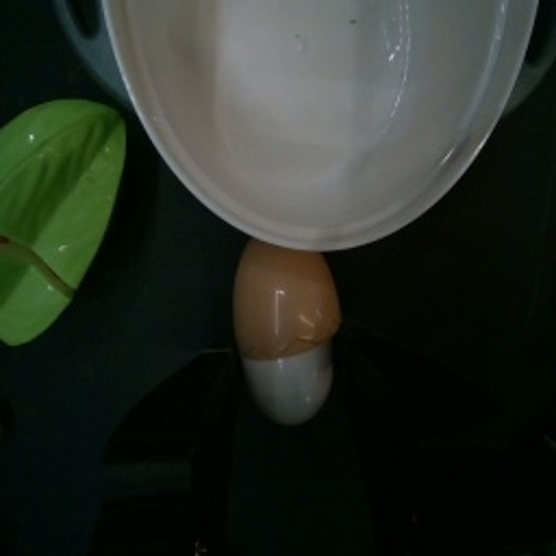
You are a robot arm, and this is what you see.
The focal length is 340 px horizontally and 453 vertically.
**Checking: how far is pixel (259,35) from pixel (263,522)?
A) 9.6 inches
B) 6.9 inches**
B)

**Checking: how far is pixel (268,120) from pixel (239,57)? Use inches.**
0.9 inches.

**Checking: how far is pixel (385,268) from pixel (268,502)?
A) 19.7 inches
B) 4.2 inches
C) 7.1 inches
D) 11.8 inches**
B)

